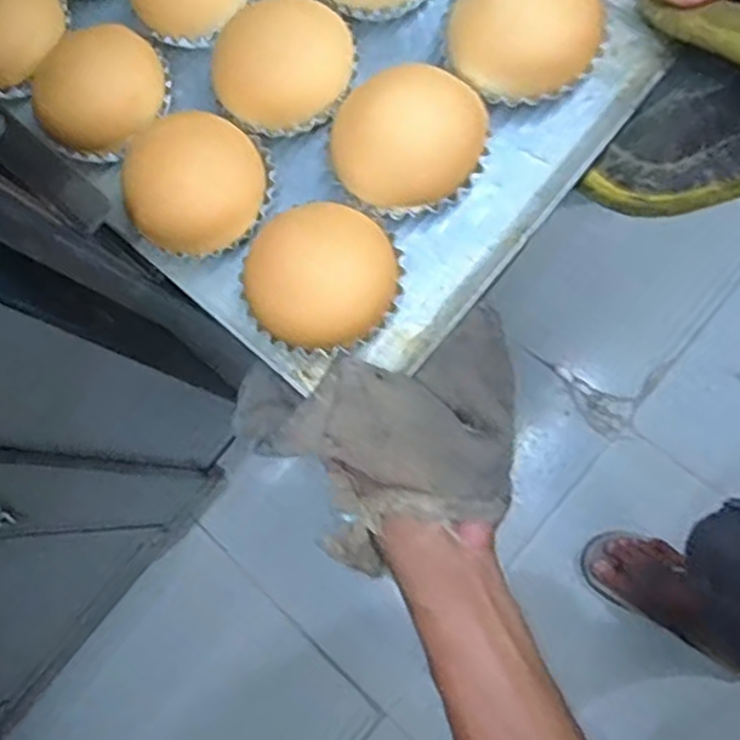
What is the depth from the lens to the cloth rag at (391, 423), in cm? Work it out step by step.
Edge pixels: (234, 431), (508, 353)
Real size across the line of sight: about 16.8 cm
Size in pixels = sqrt((508 - 234)^2 + (431 - 353)^2) = 285 px
Focal length: about 770 px
Depth = focal length * real size / size in pixels = 770 * 16.8 / 285 = 45.4 cm
